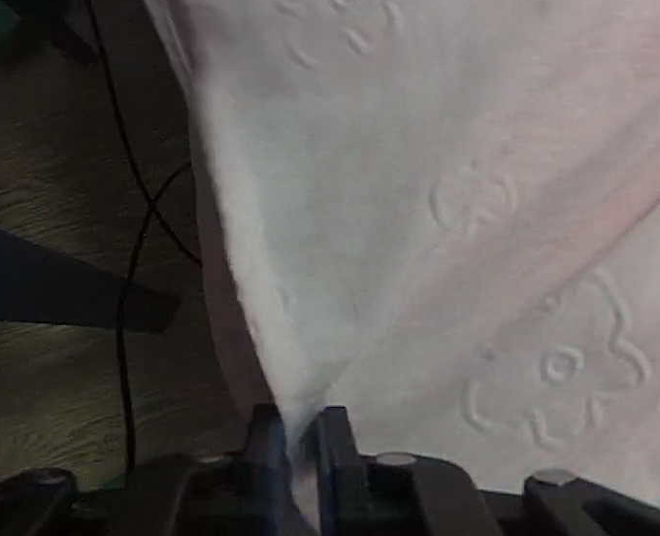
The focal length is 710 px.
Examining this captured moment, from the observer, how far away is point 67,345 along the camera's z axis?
61.9cm

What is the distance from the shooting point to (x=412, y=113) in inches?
6.35

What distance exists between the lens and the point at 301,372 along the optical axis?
5.06 inches

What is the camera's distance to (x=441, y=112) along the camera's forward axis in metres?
0.162

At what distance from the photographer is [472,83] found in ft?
0.538

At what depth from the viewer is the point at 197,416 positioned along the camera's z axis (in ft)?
2.028

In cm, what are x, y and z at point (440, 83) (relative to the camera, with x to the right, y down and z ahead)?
(2.6, -4.2, 16.4)

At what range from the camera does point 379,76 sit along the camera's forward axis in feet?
0.536

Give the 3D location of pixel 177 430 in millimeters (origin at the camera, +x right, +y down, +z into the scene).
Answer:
(-132, 142, 615)

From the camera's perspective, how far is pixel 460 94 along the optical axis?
163 millimetres

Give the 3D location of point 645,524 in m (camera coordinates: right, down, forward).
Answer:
(0.038, 0.031, 0.077)

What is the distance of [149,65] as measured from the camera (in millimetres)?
630
